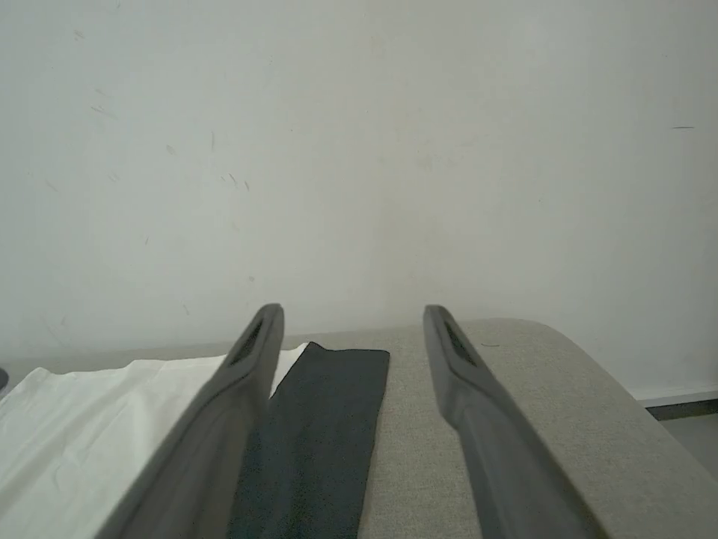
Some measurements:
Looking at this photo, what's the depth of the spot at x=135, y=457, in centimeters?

Looks like 31.2 centimeters.

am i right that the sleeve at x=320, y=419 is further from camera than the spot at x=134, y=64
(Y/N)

N

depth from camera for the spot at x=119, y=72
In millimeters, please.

Maybe 480 millimeters.

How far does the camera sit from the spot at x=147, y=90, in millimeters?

489 millimeters, roughly.

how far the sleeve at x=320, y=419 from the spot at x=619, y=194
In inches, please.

Roughly 21.3 inches in a straight line.

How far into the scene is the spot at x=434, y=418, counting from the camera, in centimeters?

Its depth is about 33.8 centimeters.

